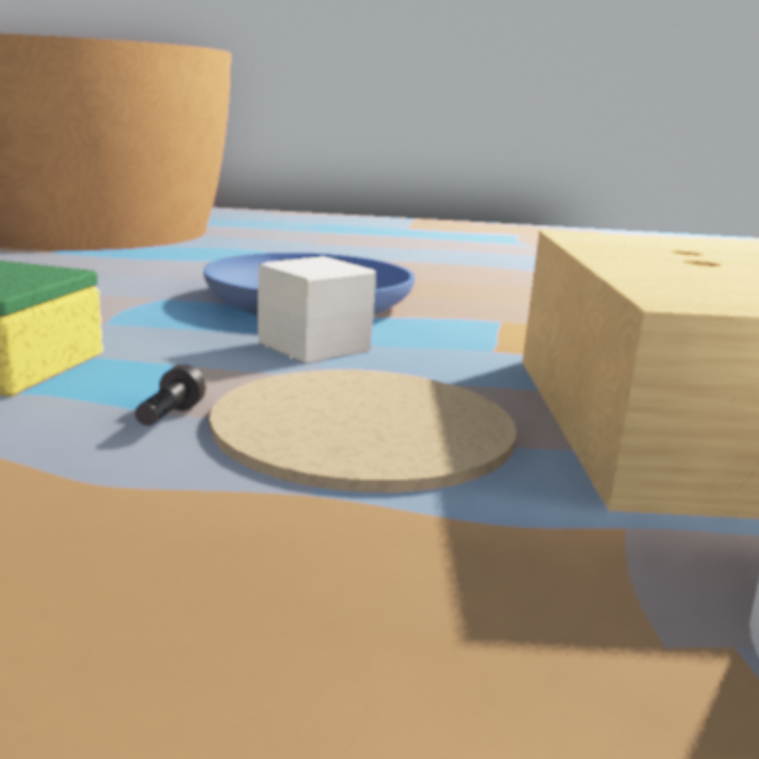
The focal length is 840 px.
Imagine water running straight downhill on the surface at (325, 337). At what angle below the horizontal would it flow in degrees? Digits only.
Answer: 90
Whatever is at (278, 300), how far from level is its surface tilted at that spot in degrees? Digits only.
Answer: 90
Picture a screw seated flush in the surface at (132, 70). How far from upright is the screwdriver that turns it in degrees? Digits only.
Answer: 88
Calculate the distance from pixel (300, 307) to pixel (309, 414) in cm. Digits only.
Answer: 7.5
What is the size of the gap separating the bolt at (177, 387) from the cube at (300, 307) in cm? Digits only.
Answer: 6.4
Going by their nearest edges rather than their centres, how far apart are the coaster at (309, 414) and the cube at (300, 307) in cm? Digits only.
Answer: 2.1
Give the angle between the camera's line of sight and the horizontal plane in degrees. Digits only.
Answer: 18
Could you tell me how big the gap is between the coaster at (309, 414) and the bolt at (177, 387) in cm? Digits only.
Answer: 0.5
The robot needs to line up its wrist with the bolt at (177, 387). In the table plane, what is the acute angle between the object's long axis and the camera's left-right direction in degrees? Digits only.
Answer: 79
